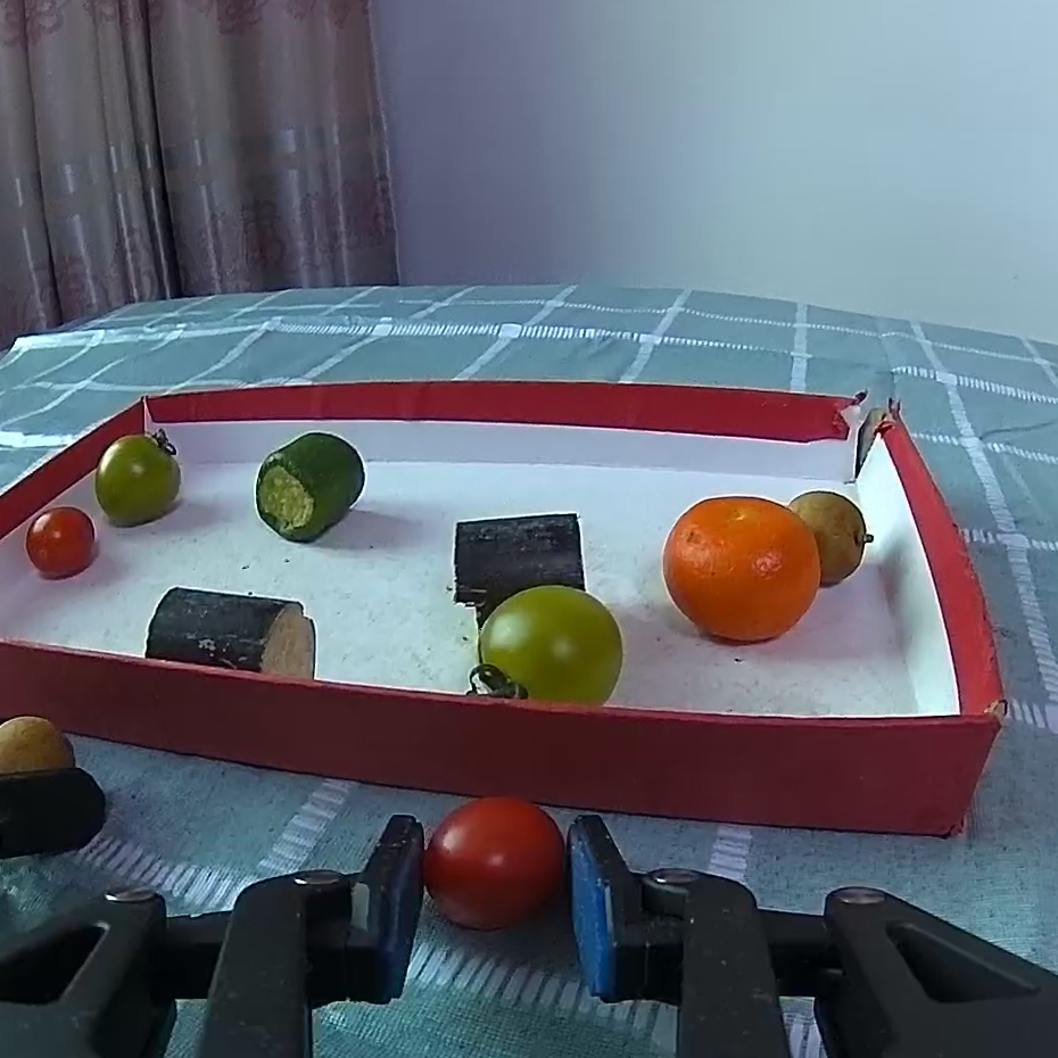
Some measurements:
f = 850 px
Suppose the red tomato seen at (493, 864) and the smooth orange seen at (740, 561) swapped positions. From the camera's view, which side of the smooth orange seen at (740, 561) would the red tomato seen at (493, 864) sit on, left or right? right
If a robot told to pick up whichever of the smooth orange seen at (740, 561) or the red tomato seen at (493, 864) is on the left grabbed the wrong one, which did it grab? the smooth orange
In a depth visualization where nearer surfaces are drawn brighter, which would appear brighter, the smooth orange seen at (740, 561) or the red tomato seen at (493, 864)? the red tomato
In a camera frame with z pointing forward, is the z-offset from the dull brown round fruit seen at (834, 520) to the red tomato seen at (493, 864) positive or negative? negative
